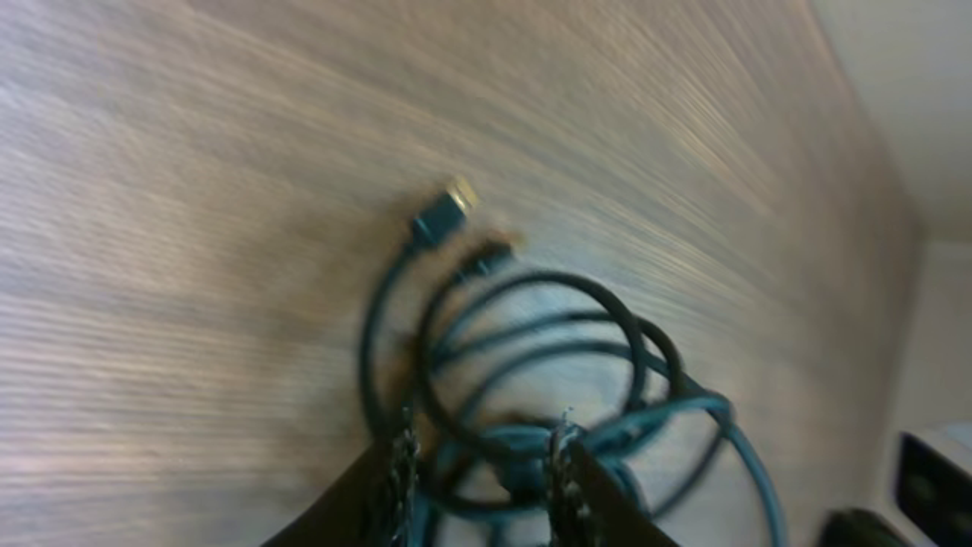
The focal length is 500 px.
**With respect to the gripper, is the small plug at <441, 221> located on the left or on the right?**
left

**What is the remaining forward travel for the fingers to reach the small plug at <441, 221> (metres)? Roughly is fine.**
0.11

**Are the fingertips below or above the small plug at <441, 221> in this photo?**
below

